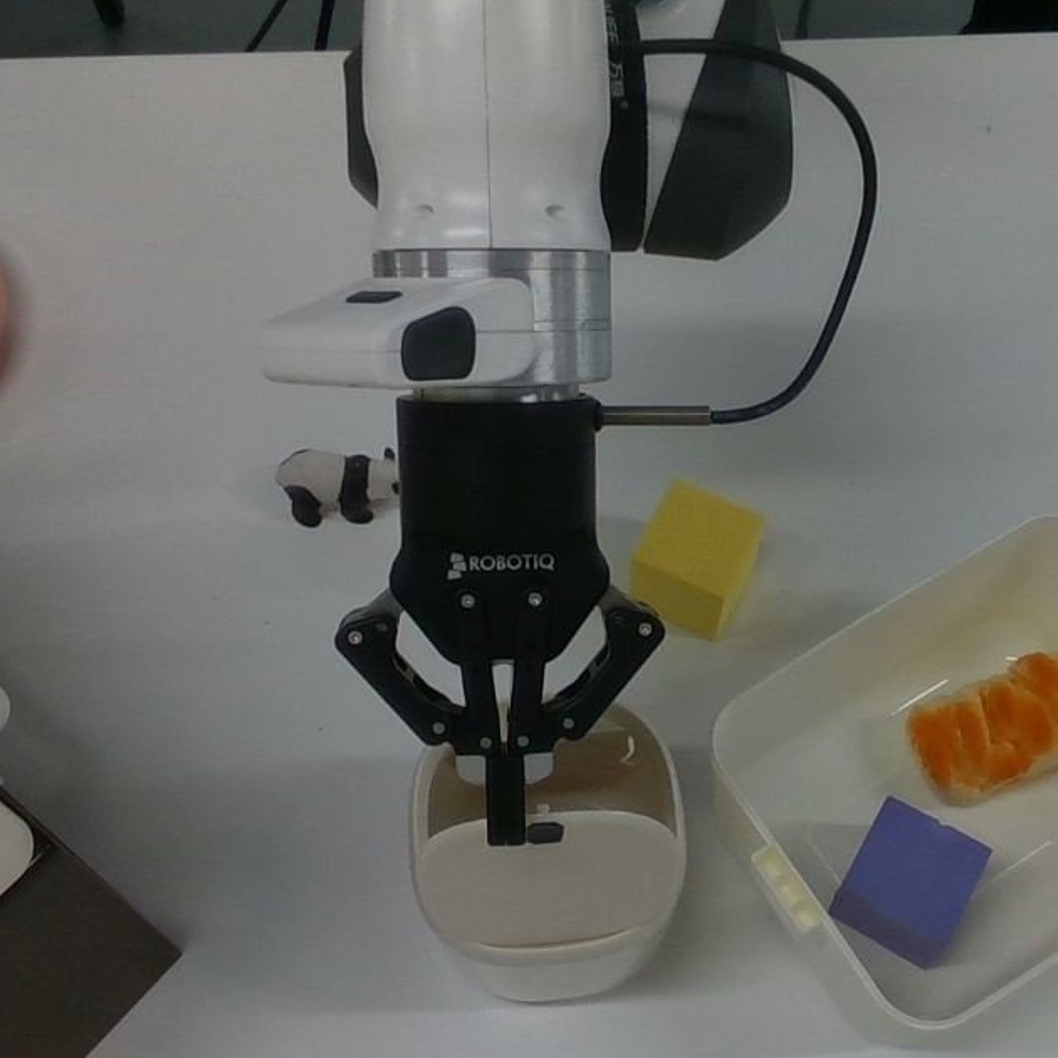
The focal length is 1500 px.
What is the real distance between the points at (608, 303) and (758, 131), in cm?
10.9
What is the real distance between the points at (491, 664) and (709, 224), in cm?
20.4
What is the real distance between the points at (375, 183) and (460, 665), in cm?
19.0
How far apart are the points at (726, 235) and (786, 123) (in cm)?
5.1
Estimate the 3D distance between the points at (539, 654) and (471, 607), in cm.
3.2
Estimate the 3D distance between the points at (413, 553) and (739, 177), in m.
0.200
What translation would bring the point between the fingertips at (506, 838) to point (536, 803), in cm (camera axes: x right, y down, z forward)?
1.3, -1.5, -0.8
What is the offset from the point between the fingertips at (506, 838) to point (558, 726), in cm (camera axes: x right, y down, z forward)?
2.2, -4.6, -1.3
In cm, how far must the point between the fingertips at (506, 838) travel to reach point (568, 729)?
5.5
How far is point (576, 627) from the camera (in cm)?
57.5
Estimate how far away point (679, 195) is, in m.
0.606
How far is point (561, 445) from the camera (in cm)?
54.2
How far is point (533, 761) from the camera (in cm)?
58.5
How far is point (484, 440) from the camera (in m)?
0.531
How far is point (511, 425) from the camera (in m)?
0.531
